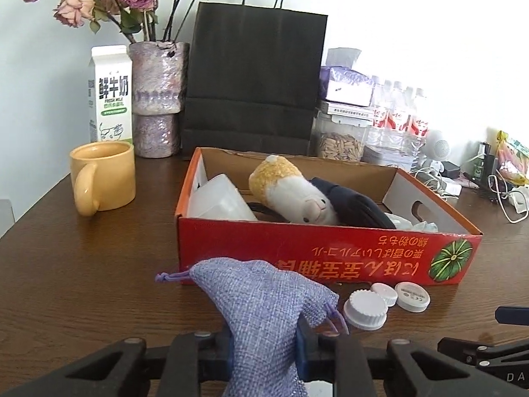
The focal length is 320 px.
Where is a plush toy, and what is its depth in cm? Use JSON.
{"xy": [277, 184], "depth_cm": 35.1}
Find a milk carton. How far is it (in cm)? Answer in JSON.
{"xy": [111, 64], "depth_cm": 45.6}
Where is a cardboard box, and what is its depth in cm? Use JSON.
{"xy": [325, 254], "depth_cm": 28.5}
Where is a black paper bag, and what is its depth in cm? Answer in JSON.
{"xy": [253, 60], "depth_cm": 53.8}
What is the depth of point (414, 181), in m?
0.447
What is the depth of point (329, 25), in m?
0.595
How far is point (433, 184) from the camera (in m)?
0.667
